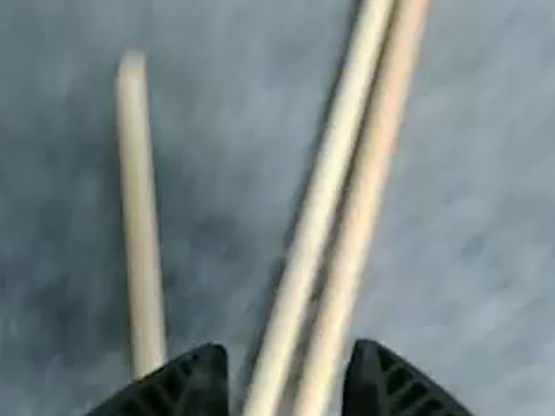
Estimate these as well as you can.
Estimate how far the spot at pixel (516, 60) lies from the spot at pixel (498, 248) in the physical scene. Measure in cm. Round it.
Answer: 4 centimetres
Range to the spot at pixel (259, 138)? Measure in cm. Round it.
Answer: 18 centimetres
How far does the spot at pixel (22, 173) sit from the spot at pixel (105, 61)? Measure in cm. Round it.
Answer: 3 centimetres
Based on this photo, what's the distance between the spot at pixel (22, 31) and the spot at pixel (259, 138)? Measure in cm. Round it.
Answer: 6 centimetres
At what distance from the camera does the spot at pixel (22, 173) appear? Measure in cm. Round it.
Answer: 17 centimetres
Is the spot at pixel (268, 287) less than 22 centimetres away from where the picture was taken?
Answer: yep
